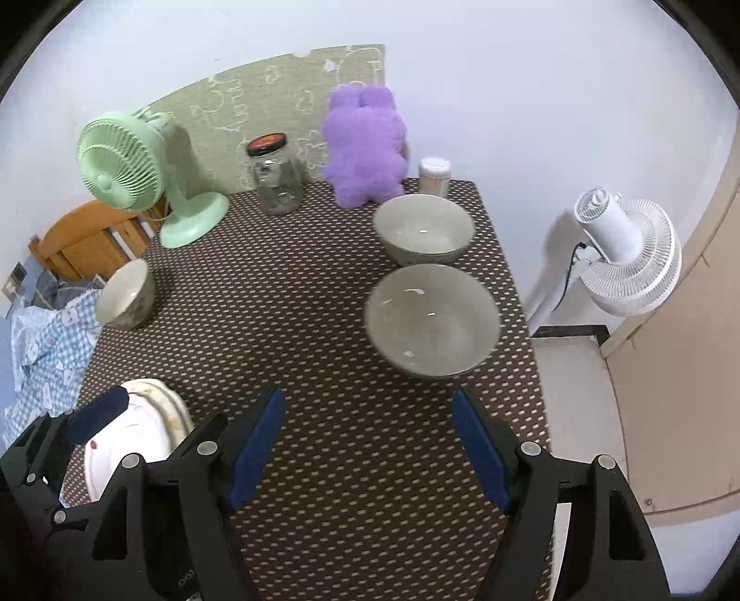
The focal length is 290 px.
Relative to the camera, the point at (381, 333) is deeper than the point at (218, 443) by 19.1 centimetres.
Relative to the camera, the point at (543, 326) is deeper than the point at (378, 459) by 77.4 centimetres.
Relative to the camera, the point at (463, 326) is deeper than the point at (360, 470) by 4.0 centimetres.
A straight line from the point at (304, 146) to the point at (378, 459) would be 54.3 centimetres long.
Along the camera's viewing axis, the point at (304, 146) is 48.2 centimetres out.
The actual distance between the point at (218, 443) and the point at (463, 326) is close to 25.8 centimetres.
